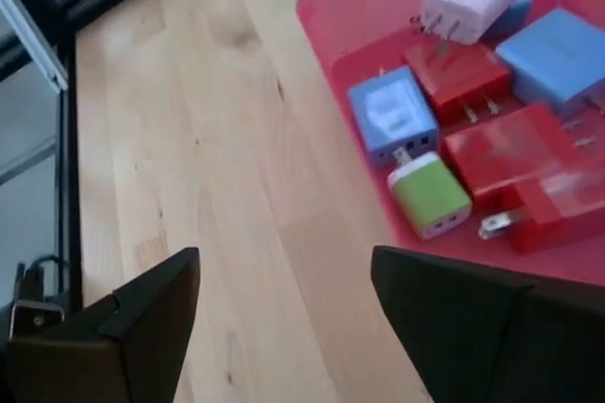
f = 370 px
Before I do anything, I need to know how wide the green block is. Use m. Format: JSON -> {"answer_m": 0.034}
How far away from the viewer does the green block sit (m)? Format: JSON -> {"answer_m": 0.208}
